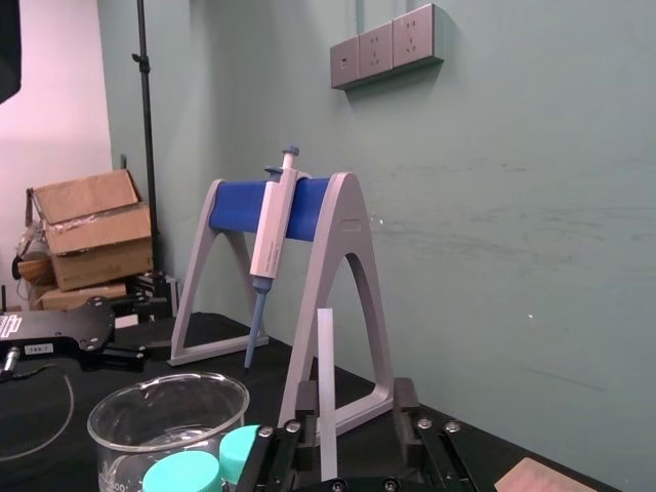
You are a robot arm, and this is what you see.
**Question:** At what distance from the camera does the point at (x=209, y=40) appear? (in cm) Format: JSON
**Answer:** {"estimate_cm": 132}

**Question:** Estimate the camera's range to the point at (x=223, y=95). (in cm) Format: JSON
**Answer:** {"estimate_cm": 128}

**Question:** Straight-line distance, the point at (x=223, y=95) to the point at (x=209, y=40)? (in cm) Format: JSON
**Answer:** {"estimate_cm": 21}

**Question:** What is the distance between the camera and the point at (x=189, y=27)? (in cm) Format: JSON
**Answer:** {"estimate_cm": 142}

